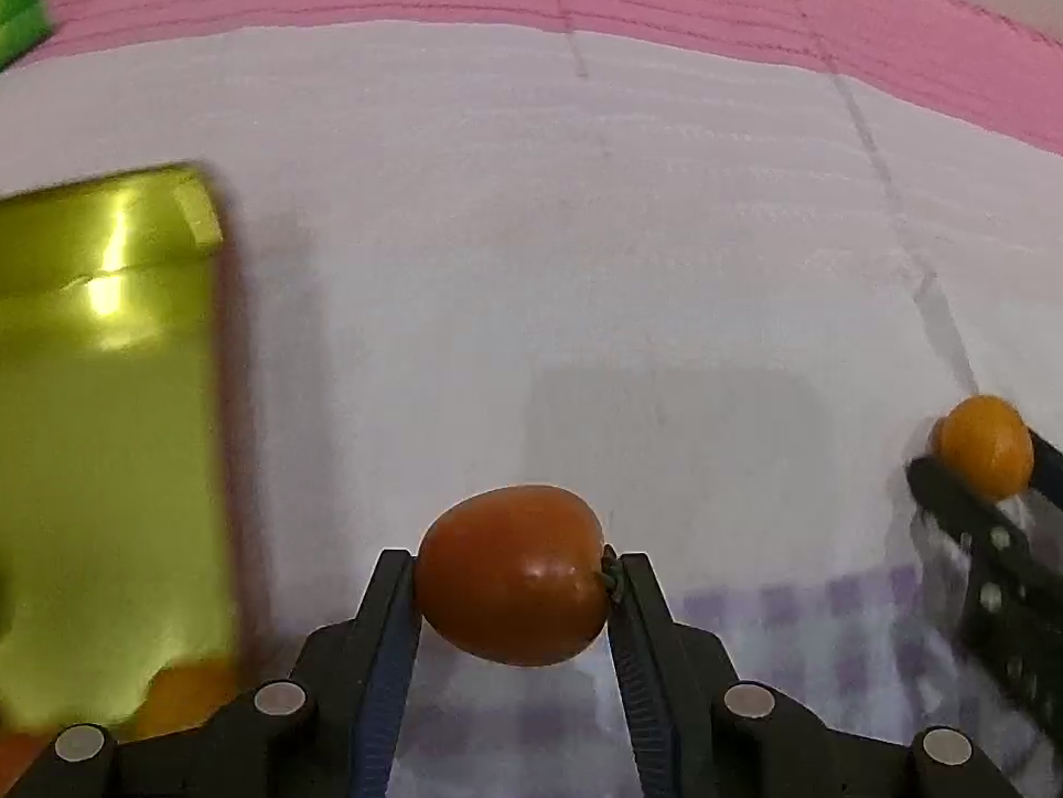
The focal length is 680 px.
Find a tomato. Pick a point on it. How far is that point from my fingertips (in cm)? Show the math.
Where the fingertips would meet: pixel (507, 568), depth ≈ 13.1 cm
Tomato: pixel (509, 584), depth ≈ 10.3 cm
Ahead = object depth - fingertip depth = 10.3 - 13.1 = -2.8 cm
Right of the fingertips ≈ 0.0 cm
Down from the fingertips ≈ -0.5 cm
Straight-line distance = sqrt(ahead^2 + right^2 + down^2) = sqrt((-2.8)^2 + 0.0^2 + (-0.5)^2) = 2.8 cm
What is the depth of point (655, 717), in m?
0.076
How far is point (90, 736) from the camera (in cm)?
6.1
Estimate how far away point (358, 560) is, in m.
0.178
